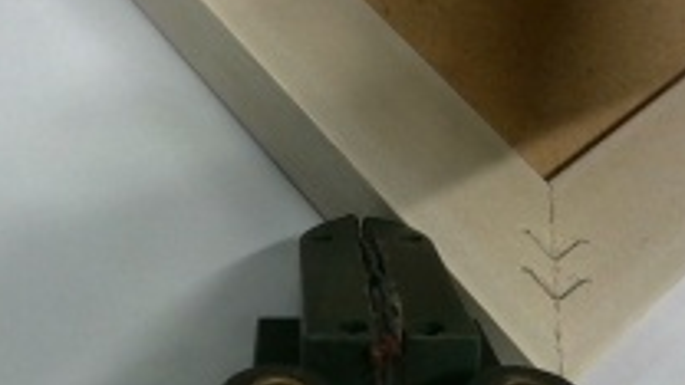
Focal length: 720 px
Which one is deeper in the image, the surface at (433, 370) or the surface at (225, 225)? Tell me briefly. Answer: The farther one is the surface at (225, 225).
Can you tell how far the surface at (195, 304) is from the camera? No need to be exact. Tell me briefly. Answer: Close to 0.12 m.
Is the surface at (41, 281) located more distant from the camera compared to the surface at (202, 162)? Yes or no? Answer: no
